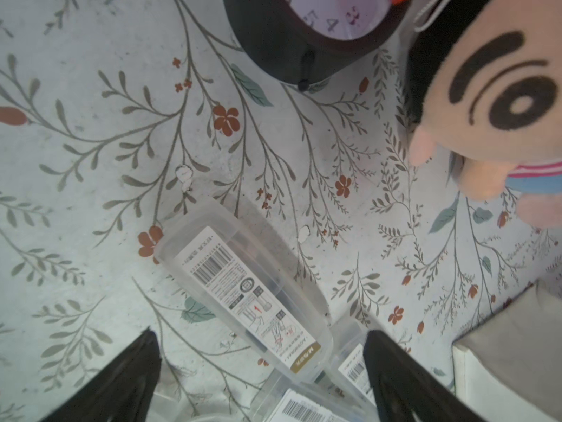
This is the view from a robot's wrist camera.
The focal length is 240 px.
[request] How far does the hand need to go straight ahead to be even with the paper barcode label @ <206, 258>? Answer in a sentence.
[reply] For the fingertips to be even with the paper barcode label @ <206, 258>, the arm must advance 1.6 in.
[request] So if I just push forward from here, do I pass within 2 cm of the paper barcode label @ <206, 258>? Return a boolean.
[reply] False
